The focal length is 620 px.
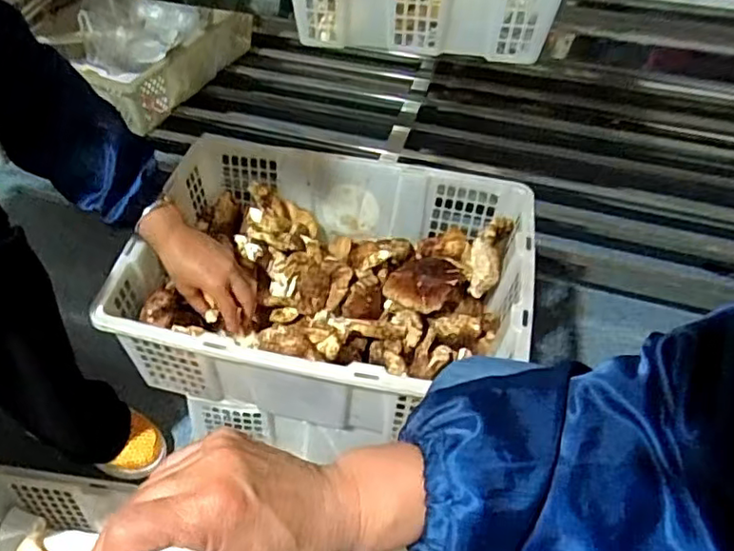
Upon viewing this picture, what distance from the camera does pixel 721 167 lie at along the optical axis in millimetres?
1397

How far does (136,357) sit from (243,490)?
1.667 ft

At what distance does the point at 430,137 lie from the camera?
4.411ft

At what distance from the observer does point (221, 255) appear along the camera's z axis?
752 mm

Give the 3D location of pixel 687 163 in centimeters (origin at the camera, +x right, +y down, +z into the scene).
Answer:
(66.8, -23.5, 139.7)

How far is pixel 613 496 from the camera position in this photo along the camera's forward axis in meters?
0.350

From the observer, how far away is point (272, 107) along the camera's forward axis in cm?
147.9

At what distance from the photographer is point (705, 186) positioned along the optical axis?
134.0 centimetres

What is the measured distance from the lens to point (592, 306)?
1174mm

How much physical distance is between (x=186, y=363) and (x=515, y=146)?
3.017 ft

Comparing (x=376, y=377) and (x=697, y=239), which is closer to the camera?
(x=376, y=377)

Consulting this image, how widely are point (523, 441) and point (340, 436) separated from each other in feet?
1.622

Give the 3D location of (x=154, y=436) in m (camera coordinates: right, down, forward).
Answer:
(-0.309, 0.234, 0.877)

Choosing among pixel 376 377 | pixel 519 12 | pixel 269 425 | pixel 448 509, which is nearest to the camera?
pixel 448 509

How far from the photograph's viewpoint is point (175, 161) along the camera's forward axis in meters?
1.402

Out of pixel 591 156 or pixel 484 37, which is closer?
pixel 484 37

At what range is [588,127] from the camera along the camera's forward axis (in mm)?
1458

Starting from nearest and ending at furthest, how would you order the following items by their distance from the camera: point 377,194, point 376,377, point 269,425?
point 376,377
point 269,425
point 377,194

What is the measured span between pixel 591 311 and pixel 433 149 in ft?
1.498

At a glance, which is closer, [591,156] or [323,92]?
[591,156]

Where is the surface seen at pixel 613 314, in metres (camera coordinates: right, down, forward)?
(0.435, 0.070, 1.169)

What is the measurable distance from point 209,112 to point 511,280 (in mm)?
906

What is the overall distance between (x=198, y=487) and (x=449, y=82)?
1.378 m
